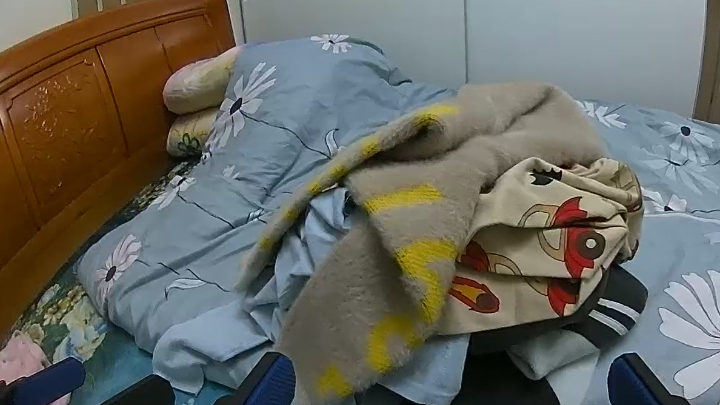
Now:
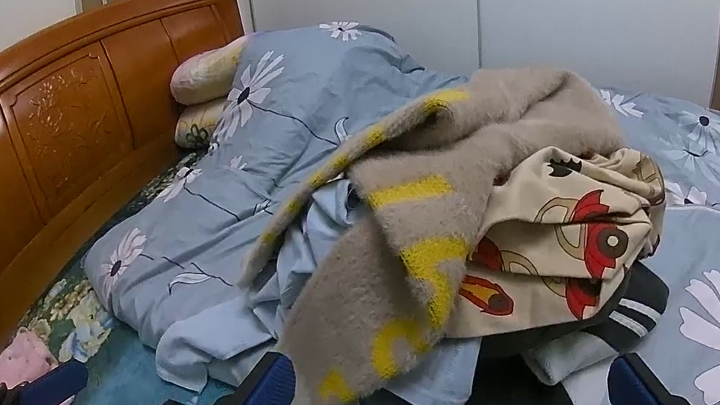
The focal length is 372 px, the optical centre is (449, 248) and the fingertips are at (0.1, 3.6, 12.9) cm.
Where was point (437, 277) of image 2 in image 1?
[429, 276]
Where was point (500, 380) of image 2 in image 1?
[487, 375]
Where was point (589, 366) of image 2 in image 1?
[572, 362]
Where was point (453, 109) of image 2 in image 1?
[443, 123]
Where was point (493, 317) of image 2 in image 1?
[480, 314]
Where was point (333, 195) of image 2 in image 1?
[331, 202]
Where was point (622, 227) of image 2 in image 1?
[600, 231]
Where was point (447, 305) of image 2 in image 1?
[438, 302]
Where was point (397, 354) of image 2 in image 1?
[391, 349]
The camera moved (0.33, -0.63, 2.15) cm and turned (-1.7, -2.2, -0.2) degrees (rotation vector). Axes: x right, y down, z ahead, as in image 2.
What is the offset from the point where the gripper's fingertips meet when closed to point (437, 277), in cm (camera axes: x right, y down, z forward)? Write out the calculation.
Match in image 1: (429, 276)
Lens distortion: small
Corrected for the turn = (429, 276) rotated by (1.7, 2.2, 0.2) degrees = (443, 265)
Shift in y = 265 − 277 = -12 px
Pixels from centre = 265 − 248 = 17 px
Depth = (focal length × move down − pixels from centre × move ahead) / shift = (372 × (-0.63) − 17 × 2.15) / (-12) = (-234.36 − 36.55) / (-12) = -270.91 / (-12) = 22.6 cm
Right of the camera = (x − centre x) × depth / focal length = (437 − 449) × 22.6 / 372 = -0.7 cm
Down from the camera = (y − centre y) × depth / focal length = (277 − 248) × 22.6 / 372 = 1.8 cm
Offset = (right, down, depth) − fingertips = (-0.7, 1.8, 22.6) − (0.1, 3.6, 12.9) = (-0.8, -1.8, 9.7) cm
Would closing now pinch that exact spot? no
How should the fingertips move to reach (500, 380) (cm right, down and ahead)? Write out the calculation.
Match in image 1: (487, 375)
Lens distortion: small
Corrected for the turn = (487, 375) rotated by (1.7, 2.2, 0.2) degrees = (501, 364)
Shift in y = 364 − 380 = -16 px
Pixels from centre = 364 − 248 = 116 px
Depth = (focal length × move down − pixels from centre × move ahead) / shift = (372 × (-0.63) − 116 × 2.15) / (-16) = (-234.36 − 249.4) / (-16) = -483.76 / (-16) = 30.2 cm
Right of the camera ≈ 4.4 cm
Down from the camera ≈ 11.3 cm
Offset = (right, down, depth) − fingertips = (4.4, 11.3, 30.2) − (0.1, 3.6, 12.9) = (4.3, 7.7, 17.3) cm
Would closing now pinch that exact spot? no
